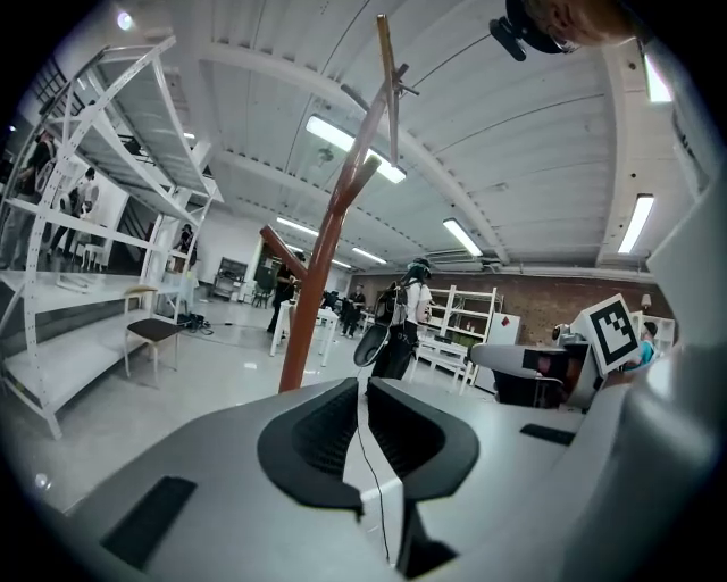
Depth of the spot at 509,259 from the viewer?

3.26 metres

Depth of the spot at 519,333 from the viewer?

2.71 metres

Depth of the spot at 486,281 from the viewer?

3.71 metres

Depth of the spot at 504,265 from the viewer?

3.28 metres

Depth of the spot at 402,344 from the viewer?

1.53 metres

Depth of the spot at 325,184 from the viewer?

2.81 metres

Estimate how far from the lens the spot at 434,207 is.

2.67 metres

